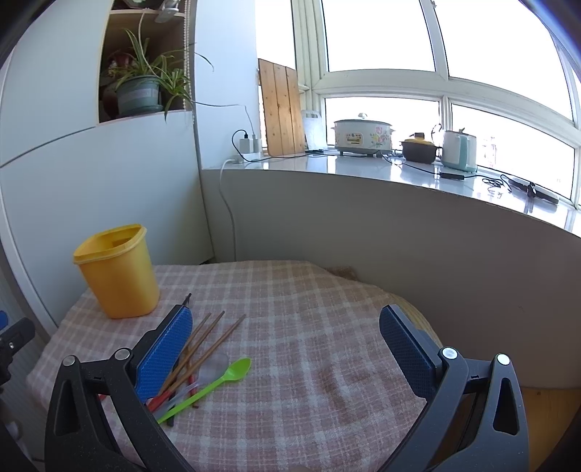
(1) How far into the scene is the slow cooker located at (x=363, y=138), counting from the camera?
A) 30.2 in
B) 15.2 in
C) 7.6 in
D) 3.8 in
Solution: A) 30.2 in
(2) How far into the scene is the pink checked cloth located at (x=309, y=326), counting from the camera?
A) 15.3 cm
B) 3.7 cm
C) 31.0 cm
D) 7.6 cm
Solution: C) 31.0 cm
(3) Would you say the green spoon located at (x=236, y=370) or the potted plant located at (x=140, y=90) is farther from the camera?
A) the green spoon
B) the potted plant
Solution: B) the potted plant
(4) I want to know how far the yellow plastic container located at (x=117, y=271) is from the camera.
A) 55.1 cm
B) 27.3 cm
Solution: B) 27.3 cm
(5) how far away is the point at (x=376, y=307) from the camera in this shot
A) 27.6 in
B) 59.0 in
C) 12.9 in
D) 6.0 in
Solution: C) 12.9 in
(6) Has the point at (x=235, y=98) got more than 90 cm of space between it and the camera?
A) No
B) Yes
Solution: A) No
